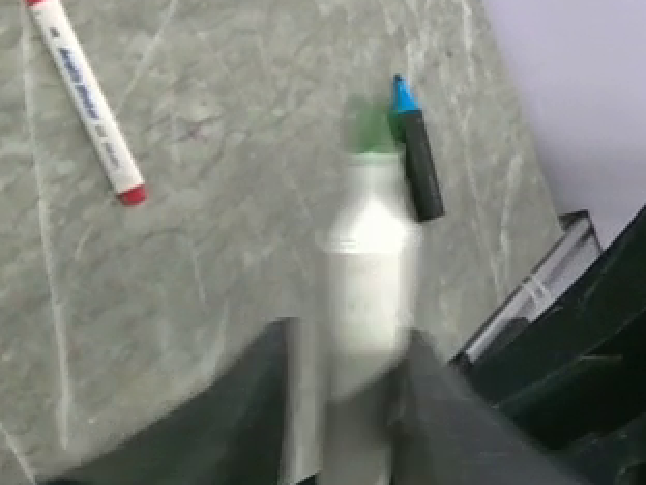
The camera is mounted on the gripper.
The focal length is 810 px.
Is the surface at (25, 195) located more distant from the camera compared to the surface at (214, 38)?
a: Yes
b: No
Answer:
b
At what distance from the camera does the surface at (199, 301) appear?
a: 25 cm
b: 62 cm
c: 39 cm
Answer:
c
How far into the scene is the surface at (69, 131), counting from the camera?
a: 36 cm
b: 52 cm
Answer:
a
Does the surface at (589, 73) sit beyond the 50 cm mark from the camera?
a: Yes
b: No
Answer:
a
